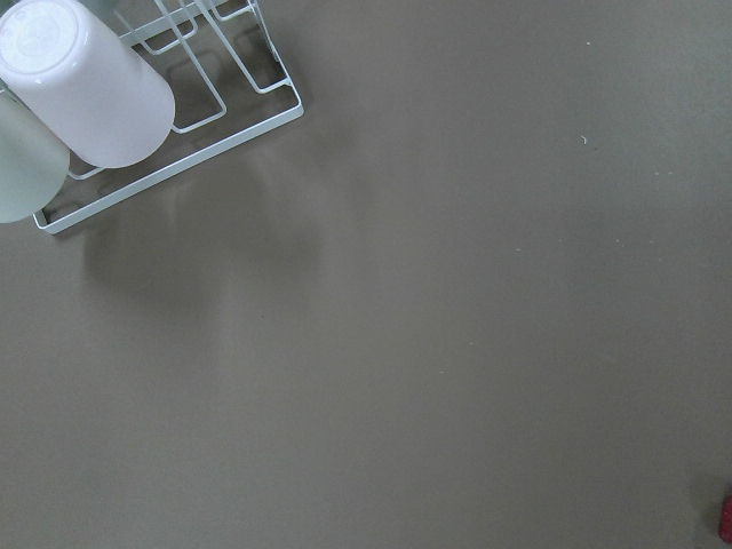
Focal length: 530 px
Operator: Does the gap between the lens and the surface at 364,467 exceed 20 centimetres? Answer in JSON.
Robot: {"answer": true}
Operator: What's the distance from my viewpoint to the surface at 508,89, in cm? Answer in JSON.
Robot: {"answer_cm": 44}
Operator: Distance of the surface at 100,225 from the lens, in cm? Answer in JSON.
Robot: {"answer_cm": 43}
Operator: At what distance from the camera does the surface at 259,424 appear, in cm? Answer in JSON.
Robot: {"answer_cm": 39}
